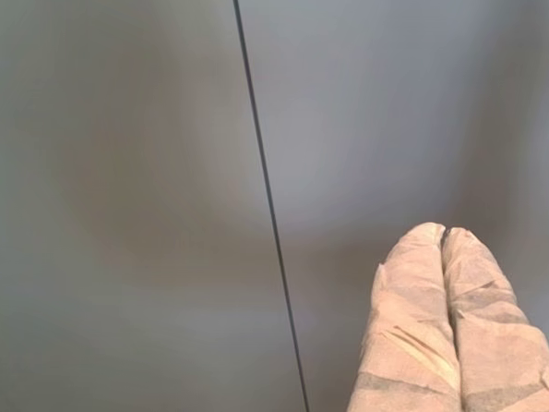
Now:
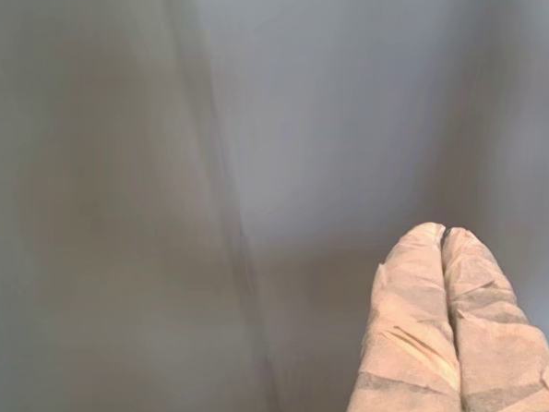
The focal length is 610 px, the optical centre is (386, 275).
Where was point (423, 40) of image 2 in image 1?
[468, 30]
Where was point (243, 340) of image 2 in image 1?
[276, 322]
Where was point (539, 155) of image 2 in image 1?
out of view
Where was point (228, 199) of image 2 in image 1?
[269, 183]
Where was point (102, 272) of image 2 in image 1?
[145, 250]
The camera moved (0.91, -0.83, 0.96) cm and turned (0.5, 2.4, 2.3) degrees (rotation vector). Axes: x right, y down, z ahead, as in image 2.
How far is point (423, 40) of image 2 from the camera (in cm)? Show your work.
Match in image 1: (468, 30)
Lens distortion: small
With the camera's turn undone = (468, 30) rotated by (-0.5, -2.4, -2.3) degrees = (432, 35)
Disparity in x = 432 − 423 = 9 px, too small to triangulate
Estimated depth ≈ 54.8 cm
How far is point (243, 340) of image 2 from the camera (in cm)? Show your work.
Match in image 1: (276, 322)
Lens distortion: small
With the camera's turn undone = (276, 322) rotated by (-0.5, -2.4, -2.3) degrees = (251, 333)
Disparity in x = 251 − 243 = 8 px, too small to triangulate
Estimated depth ≈ 78.2 cm
